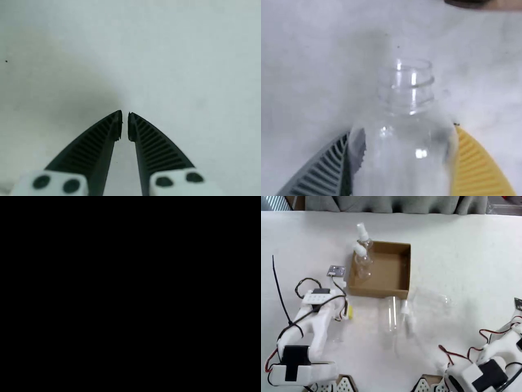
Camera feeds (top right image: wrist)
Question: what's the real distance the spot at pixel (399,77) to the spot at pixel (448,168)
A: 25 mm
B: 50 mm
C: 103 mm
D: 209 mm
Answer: B

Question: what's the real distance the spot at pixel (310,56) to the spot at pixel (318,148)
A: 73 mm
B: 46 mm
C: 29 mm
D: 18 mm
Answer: B

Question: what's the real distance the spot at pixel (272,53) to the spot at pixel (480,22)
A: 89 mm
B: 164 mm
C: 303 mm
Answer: A

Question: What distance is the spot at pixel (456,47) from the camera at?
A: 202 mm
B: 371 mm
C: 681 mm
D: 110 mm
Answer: D

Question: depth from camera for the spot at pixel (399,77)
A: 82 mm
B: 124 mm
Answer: B

